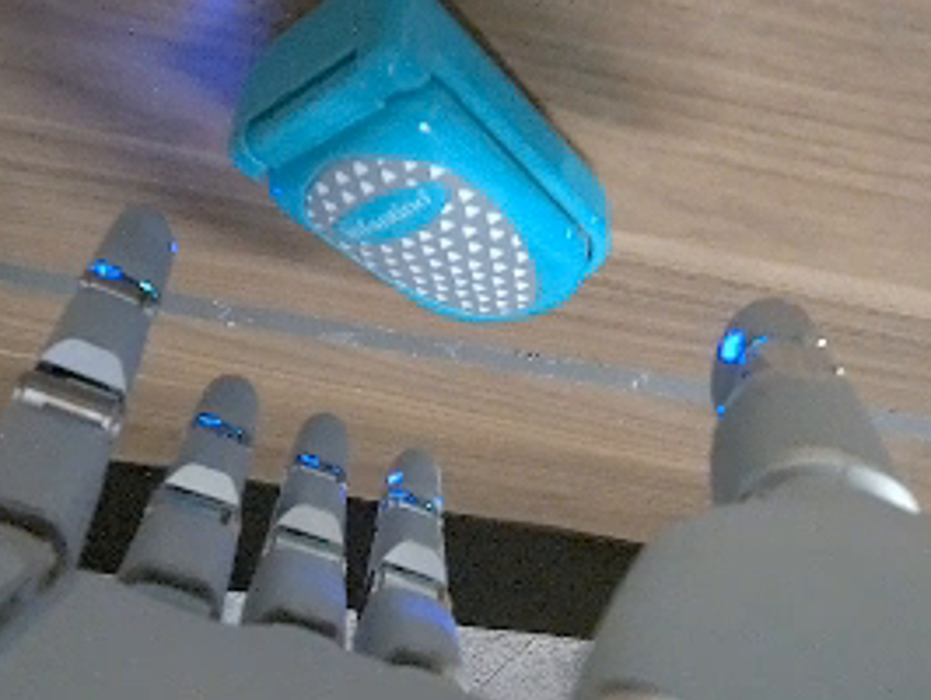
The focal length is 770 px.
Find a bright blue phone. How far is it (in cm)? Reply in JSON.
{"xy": [414, 134], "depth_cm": 14.2}
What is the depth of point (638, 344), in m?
0.271
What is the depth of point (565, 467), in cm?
40.3
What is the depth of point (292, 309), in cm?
28.3
